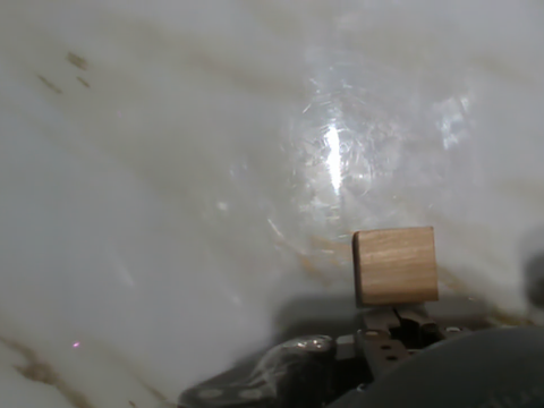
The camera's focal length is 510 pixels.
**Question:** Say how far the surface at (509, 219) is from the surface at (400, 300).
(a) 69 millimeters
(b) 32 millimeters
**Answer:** (a) 69 millimeters

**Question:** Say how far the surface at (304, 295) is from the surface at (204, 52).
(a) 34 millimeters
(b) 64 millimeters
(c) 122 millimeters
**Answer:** (c) 122 millimeters

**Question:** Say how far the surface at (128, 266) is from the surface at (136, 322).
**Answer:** 26 millimeters

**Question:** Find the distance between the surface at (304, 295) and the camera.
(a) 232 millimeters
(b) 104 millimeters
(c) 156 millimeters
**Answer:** (a) 232 millimeters

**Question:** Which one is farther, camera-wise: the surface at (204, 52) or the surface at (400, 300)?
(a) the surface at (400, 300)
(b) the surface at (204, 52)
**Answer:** (b) the surface at (204, 52)

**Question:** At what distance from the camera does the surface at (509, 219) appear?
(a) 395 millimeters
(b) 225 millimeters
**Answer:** (b) 225 millimeters

